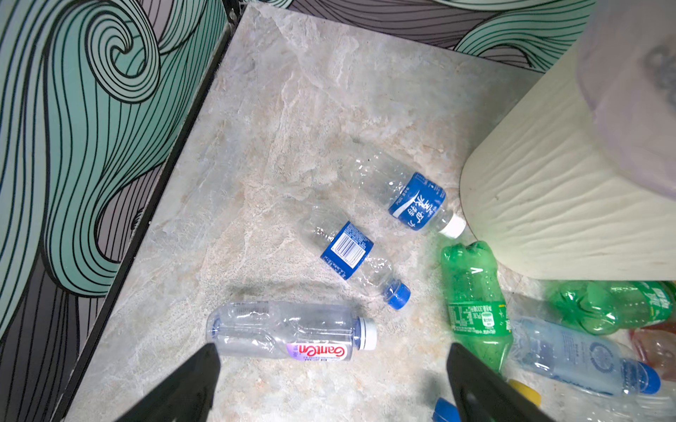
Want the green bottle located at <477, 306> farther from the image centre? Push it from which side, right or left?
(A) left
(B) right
A
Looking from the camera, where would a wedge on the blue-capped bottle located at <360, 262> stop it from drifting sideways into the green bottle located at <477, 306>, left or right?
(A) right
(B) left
A
